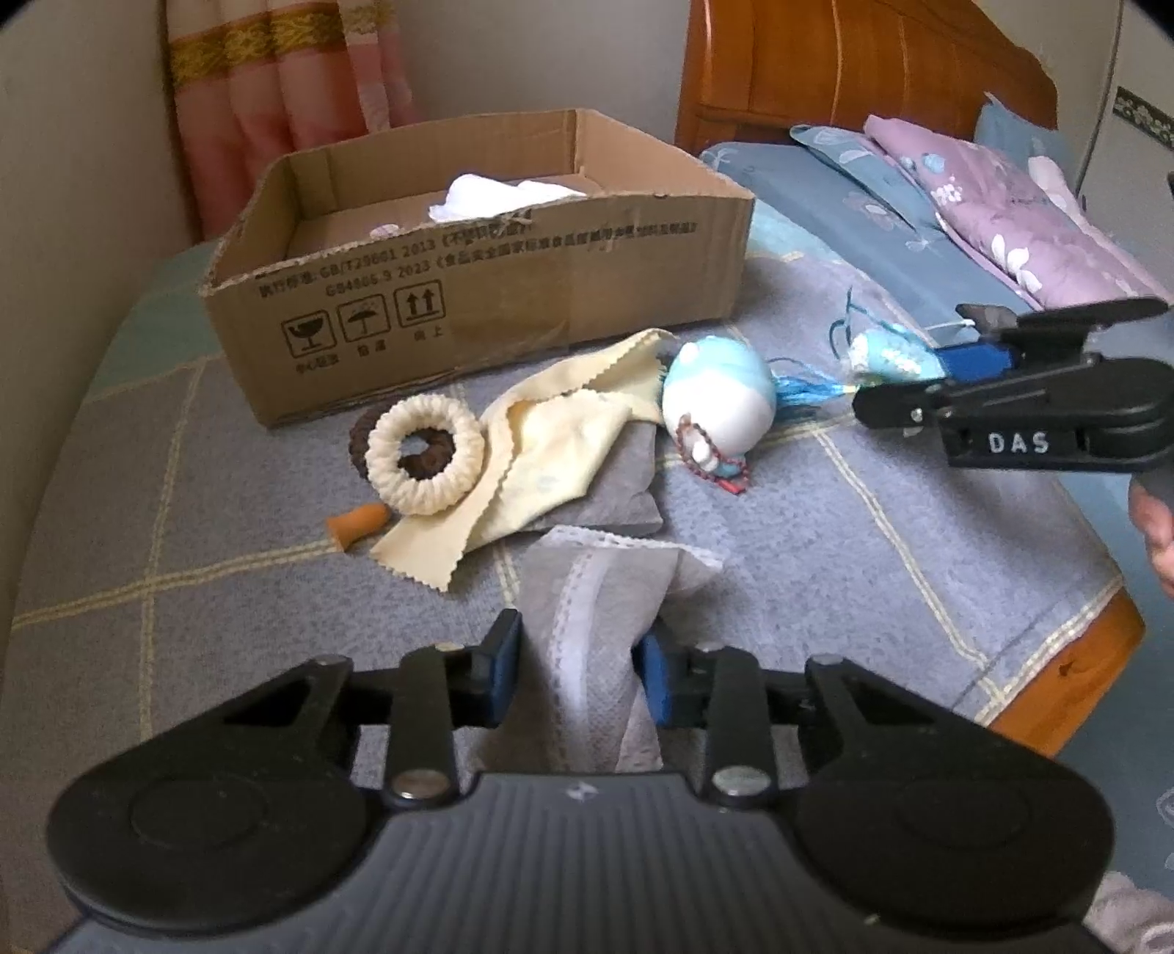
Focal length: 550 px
Which direction, right or left, gets the cardboard box seen at 328,316 over to the cream cloth seen at 552,428? Format: JSON
Answer: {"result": "right"}
So the gripper opens to 8.9 cm. Is the pale egg-shaped plush narrow enough for it? Format: JSON
Answer: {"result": true}
To be placed on the wooden headboard seen at 768,67, does the pale egg-shaped plush have to go down or up in the frame? Format: JSON
Answer: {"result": "up"}
The wooden headboard seen at 768,67 is where the cream cloth seen at 552,428 has to end up. Which way does it move, left or right? Format: JSON
Answer: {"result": "right"}
Which way, left or right, should the cardboard box seen at 328,316 be dragged across the image to reach the pale egg-shaped plush? Format: JSON
Answer: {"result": "right"}
Which way does the wooden headboard seen at 768,67 need to move relative to the camera to reach the cream cloth seen at 552,428, farther or closer? Format: JSON
Answer: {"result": "closer"}
